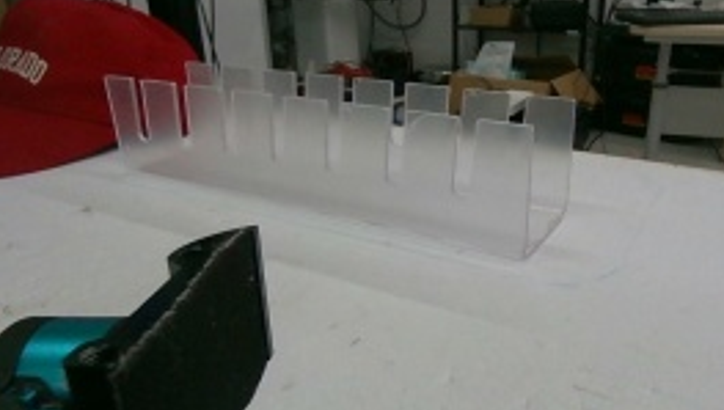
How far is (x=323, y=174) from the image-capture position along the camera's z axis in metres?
0.339

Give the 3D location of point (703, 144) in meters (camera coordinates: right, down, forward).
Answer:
(1.504, -0.273, 2.470)

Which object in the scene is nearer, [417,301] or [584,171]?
[417,301]

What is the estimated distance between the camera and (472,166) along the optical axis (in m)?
0.279

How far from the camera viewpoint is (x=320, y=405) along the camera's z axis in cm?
19.8

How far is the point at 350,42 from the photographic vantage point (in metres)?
3.300

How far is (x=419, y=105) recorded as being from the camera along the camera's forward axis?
1.137 ft

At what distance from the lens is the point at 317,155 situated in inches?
13.19

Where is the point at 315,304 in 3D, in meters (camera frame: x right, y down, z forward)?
(-0.019, 0.042, 0.259)

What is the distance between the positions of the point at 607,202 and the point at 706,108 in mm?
1581

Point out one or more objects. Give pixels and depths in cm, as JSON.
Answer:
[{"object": "rack", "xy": [345, 152], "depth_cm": 32.3}, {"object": "cap", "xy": [45, 75], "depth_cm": 48.8}, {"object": "white sheet", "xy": [485, 359], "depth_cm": 21.2}]

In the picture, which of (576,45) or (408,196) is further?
(576,45)

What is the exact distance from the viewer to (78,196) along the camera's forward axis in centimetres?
40.3

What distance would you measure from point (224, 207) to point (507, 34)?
9.864 feet

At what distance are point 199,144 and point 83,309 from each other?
146 mm

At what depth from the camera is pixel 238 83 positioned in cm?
44.2

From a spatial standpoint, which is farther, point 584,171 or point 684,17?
point 684,17

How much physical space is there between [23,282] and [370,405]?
18.9cm
